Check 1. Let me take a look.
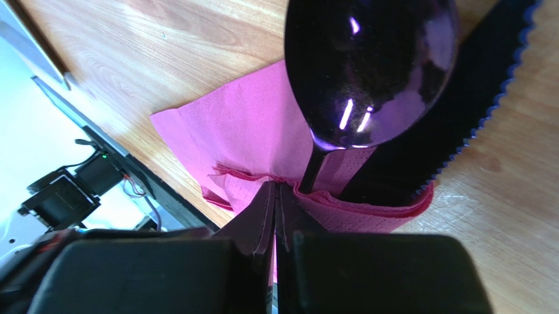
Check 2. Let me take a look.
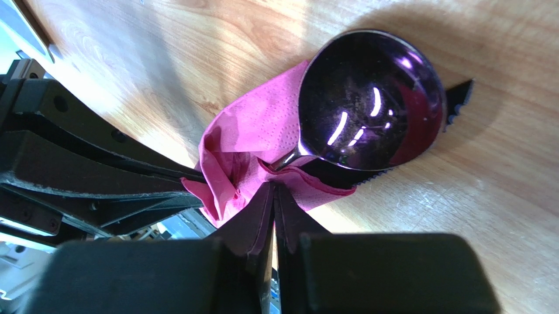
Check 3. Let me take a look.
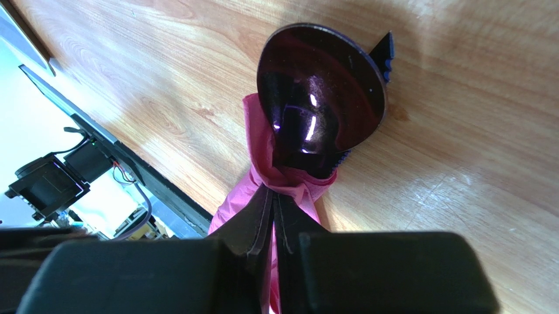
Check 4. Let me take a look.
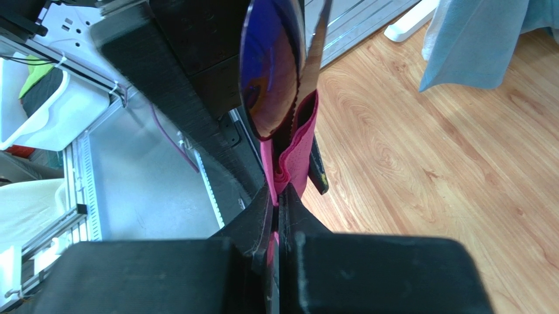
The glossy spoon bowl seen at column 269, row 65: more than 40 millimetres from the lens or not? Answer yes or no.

yes

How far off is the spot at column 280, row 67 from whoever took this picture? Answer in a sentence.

Relative to the camera, the spot at column 280, row 67 sits at a depth of 90 millimetres.

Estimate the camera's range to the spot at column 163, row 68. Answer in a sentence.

The spot at column 163, row 68 is at a depth of 113 millimetres.

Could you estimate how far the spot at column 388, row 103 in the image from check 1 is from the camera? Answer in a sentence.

Along the camera's viewing axis, the spot at column 388, row 103 in the image from check 1 is 69 millimetres out.

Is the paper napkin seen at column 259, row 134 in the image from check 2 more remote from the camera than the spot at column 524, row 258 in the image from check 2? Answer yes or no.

yes

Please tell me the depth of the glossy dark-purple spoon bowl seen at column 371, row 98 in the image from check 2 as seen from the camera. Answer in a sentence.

Measured from the camera, the glossy dark-purple spoon bowl seen at column 371, row 98 in the image from check 2 is 73 millimetres away.

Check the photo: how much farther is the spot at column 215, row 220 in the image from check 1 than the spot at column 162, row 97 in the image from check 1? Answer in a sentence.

The camera's distance to the spot at column 215, row 220 in the image from check 1 is greater than its distance to the spot at column 162, row 97 in the image from check 1 by 140 millimetres.

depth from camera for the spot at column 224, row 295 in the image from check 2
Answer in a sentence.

From the look of it, the spot at column 224, row 295 in the image from check 2 is 42 millimetres from the camera.

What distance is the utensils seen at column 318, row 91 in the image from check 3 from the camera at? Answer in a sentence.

The range from the camera to the utensils seen at column 318, row 91 in the image from check 3 is 80 millimetres.

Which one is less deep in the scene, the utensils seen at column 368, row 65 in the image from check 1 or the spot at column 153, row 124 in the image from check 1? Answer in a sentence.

Of the utensils seen at column 368, row 65 in the image from check 1 and the spot at column 153, row 124 in the image from check 1, the camera is closer to the utensils seen at column 368, row 65 in the image from check 1.

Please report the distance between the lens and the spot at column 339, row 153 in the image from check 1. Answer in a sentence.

The z-distance from the camera to the spot at column 339, row 153 in the image from check 1 is 100 millimetres.

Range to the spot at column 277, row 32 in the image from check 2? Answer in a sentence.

The depth of the spot at column 277, row 32 in the image from check 2 is 92 millimetres.

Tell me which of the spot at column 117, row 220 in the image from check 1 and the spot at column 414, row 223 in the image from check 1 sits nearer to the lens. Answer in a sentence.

Looking at the spot at column 117, row 220 in the image from check 1 and the spot at column 414, row 223 in the image from check 1, the camera sits closer to the spot at column 414, row 223 in the image from check 1.

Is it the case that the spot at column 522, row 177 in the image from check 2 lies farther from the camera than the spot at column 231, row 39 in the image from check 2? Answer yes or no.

no

